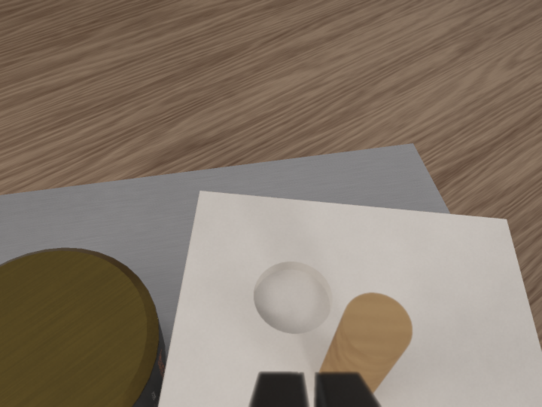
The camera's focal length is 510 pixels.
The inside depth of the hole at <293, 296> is 0.6 centimetres.
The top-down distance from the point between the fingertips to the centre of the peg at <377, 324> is 3.6 centimetres.
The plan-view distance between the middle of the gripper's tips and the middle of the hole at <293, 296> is 6.0 centimetres.
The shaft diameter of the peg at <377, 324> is 1.9 centimetres.
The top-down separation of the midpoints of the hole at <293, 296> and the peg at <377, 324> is 3.6 centimetres.
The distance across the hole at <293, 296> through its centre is 3.0 centimetres.
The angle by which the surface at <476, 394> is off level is 0 deg.
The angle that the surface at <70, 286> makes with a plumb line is 90 deg.
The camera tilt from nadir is 37 deg.
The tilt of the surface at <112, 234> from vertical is 90 deg.
